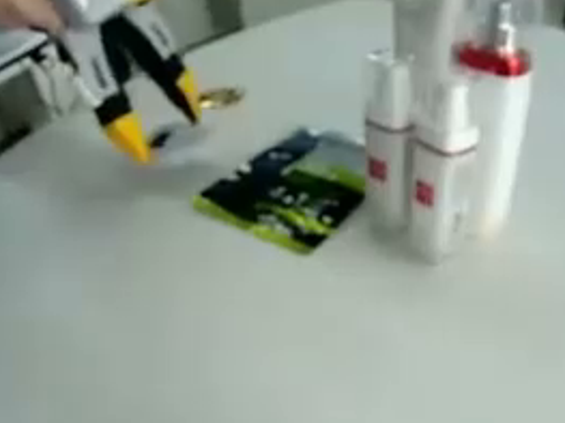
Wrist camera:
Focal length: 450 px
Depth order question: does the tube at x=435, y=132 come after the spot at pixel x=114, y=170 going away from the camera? no
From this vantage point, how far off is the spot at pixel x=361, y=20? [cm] 86.6 cm
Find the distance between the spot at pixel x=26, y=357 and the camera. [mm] 247 mm
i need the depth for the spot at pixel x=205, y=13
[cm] 341.9 cm
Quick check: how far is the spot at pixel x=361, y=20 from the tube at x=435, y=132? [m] 0.734 m
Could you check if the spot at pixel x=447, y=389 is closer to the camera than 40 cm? yes
